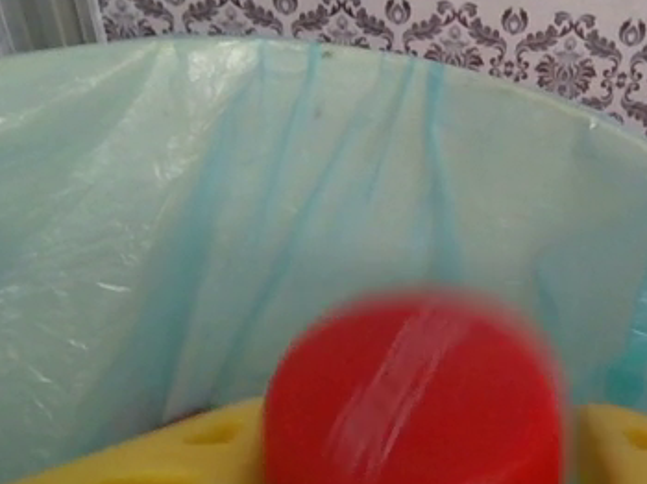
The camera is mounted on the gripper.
Question: Looking at the gripper, is the bin at [71, 224] off to its left or its right?
Answer: left

Question: Tell me the sideways offset of the red-capped bottle at [411, 444] relative to the end effector.
Answer: left: 0.2 cm

Question: How far to go forward till I'm level with the bin at [71, 224]?
Answer: 10.1 cm

